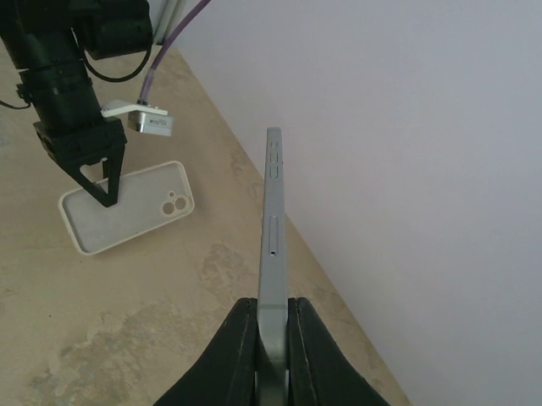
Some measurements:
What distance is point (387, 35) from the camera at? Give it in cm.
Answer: The camera is 43.3 centimeters from point (387, 35).
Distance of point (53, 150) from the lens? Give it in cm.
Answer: Estimated at 32.0 centimeters.
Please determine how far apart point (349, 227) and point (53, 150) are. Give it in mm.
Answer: I'd say 420 millimeters.
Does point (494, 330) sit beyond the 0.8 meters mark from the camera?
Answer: no
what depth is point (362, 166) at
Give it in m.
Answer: Depth: 0.504 meters.
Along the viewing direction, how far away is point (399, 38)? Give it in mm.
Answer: Approximately 425 millimeters.
